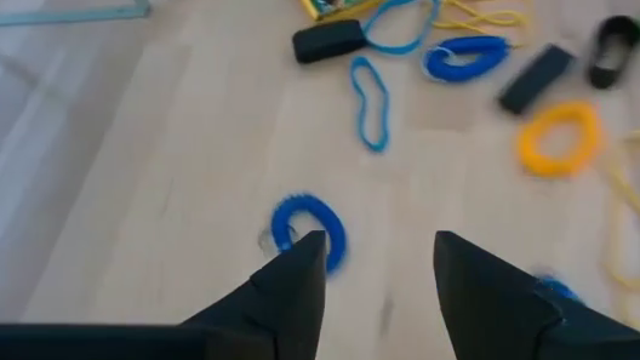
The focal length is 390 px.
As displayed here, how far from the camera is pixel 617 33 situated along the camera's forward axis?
10.29 inches

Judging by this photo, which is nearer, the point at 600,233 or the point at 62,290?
the point at 600,233

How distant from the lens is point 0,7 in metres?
0.425

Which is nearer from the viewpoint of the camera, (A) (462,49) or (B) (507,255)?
(B) (507,255)

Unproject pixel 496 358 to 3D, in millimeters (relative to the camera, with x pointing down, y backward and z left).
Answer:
(33, -70, -32)

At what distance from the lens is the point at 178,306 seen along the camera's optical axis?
252 mm

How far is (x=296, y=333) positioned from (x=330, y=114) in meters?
0.232

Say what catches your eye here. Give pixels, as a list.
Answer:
- blue coil ring (309,229)
- yellow cord (636,220)
- orange ring (561,135)

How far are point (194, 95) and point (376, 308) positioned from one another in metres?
0.219

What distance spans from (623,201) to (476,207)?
85 mm

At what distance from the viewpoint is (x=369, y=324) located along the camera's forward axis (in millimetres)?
224

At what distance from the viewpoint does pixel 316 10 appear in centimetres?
32.0

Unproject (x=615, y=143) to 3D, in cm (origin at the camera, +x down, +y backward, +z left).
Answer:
(-2.3, -23.6, -18.7)

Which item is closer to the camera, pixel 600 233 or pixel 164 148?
pixel 600 233

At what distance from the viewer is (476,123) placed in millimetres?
262

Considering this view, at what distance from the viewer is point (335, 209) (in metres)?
0.258

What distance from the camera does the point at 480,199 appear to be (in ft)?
0.788

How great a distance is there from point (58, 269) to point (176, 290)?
0.093 m
